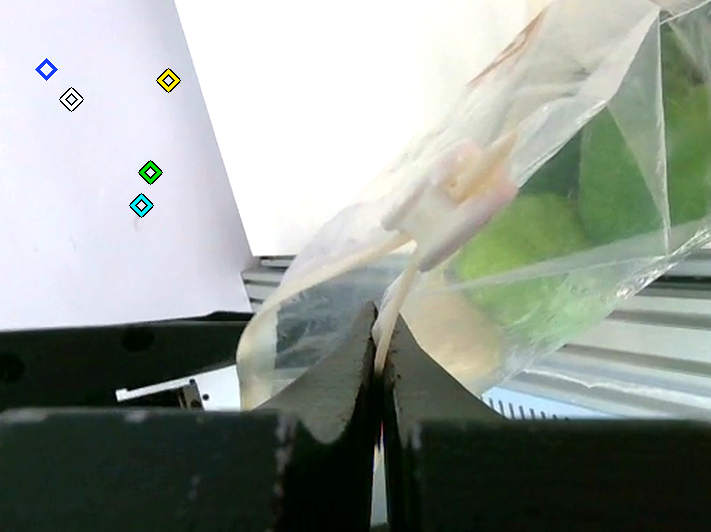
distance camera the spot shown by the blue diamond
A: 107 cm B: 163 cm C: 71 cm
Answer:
C
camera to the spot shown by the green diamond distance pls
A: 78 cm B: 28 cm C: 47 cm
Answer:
A
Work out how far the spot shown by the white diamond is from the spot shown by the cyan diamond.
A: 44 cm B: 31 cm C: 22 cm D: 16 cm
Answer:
D
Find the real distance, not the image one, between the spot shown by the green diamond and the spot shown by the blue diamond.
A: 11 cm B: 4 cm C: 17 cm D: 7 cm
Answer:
C
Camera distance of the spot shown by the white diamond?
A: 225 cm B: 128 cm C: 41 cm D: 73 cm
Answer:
D
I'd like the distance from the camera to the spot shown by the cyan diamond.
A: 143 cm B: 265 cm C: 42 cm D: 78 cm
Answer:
D
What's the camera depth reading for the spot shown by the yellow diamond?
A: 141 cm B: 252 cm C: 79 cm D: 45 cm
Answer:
C
